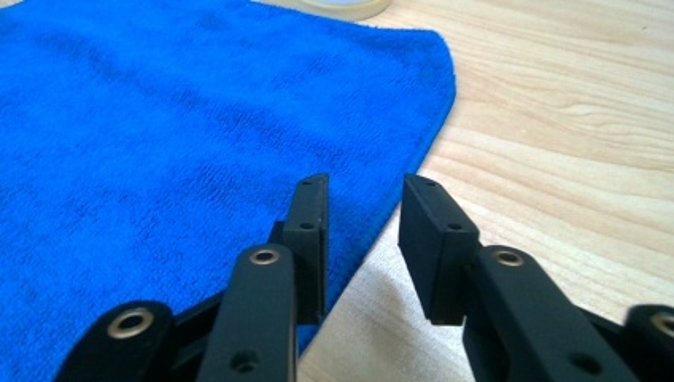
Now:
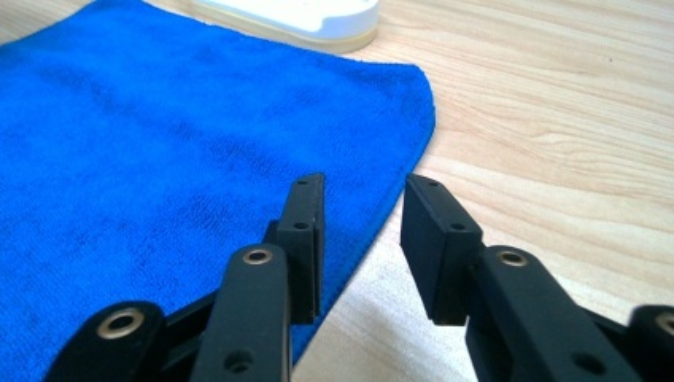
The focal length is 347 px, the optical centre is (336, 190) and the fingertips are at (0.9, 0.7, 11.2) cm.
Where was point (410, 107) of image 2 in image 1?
[429, 75]
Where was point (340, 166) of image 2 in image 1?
[355, 136]
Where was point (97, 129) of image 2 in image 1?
[97, 97]
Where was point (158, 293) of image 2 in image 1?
[162, 267]
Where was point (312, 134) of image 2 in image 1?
[324, 103]
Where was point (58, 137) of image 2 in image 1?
[55, 105]
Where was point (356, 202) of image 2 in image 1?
[373, 175]
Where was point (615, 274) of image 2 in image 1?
[653, 252]
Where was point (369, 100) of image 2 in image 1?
[385, 68]
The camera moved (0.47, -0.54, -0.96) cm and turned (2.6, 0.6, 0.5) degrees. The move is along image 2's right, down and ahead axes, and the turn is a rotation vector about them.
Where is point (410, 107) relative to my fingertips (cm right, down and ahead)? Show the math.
In image 1: (429, 75)
Lens distortion: small
With the camera's turn undone = (429, 75) rotated by (-2.6, -0.6, -0.5) degrees = (423, 92)
Disparity in y = 92 − 107 = -15 px
Pixels from centre = 92 − 190 = -98 px
Depth = (focal length × move down − pixels from centre × move ahead) ÷ disparity = (347 × (-0.54) − (-98) × (-0.96)) ÷ (-15) = (-187.38 − 94.08) ÷ (-15) = -281.46 ÷ (-15) = 18.8 cm
Right of the camera = (x − centre x) × depth ÷ focal length = (410 − 336) × 18.8 ÷ 347 = 4.0 cm
Down from the camera = (y − centre y) × depth ÷ focal length = (107 − 190) × 18.8 ÷ 347 = -4.5 cm
Offset = (right, down, depth) − fingertips = (4.0, -4.5, 18.8) − (0.9, 0.7, 11.2) = (3.1, -5.2, 7.6) cm
Between the fingers? no
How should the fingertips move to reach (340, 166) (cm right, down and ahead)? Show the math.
In image 1: (355, 136)
Lens distortion: small
With the camera's turn undone = (355, 136) rotated by (-2.6, -0.6, -0.5) degrees = (351, 152)
Disparity in y = 152 − 166 = -14 px
Pixels from centre = 152 − 190 = -38 px
Depth = (focal length × move down − pixels from centre × move ahead) ÷ disparity = (347 × (-0.54) − (-38) × (-0.96)) ÷ (-14) = (-187.38 − 36.48) ÷ (-14) = -223.86 ÷ (-14) = 16.0 cm
Right of the camera = (x − centre x) × depth ÷ focal length = (340 − 336) × 16.0 ÷ 347 = 0.2 cm
Down from the camera = (y − centre y) × depth ÷ focal length = (166 − 190) × 16.0 ÷ 347 = -1.1 cm
Offset = (right, down, depth) − fingertips = (0.2, -1.1, 16.0) − (0.9, 0.7, 11.2) = (-0.7, -1.8, 4.8) cm
Between the fingers? no
